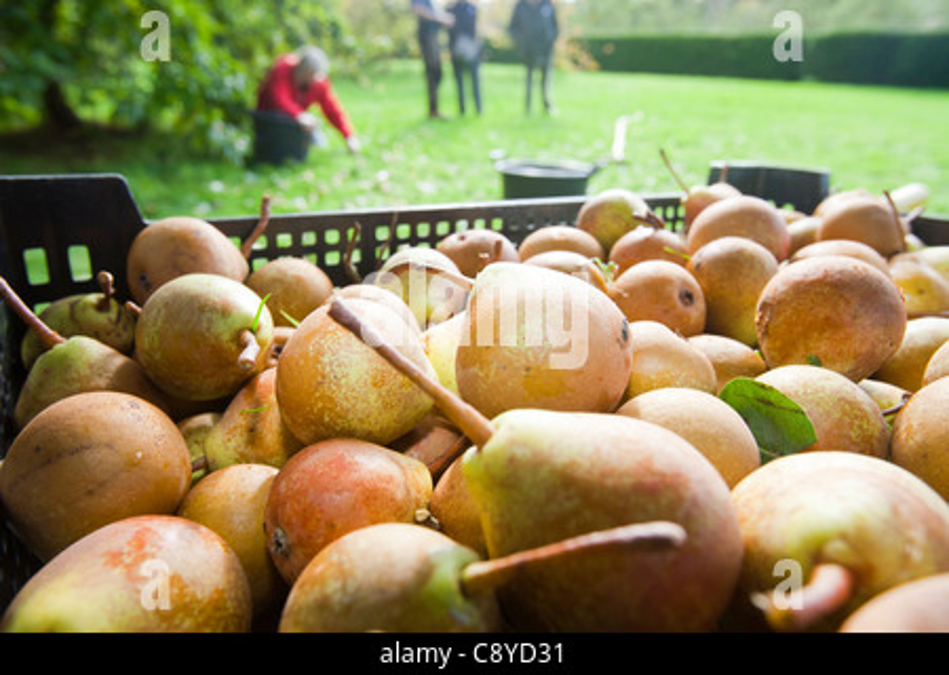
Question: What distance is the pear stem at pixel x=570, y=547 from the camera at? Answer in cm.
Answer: 18.7

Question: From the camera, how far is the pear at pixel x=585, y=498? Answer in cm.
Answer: 19.4

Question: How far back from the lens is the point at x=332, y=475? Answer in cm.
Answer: 21.9

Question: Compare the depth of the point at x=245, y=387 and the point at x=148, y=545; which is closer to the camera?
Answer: point at x=148, y=545

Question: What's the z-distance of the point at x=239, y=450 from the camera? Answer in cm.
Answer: 24.1

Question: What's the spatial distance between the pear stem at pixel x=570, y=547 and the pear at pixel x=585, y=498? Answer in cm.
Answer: 1.2

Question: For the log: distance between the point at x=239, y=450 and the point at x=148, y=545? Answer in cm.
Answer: 4.0

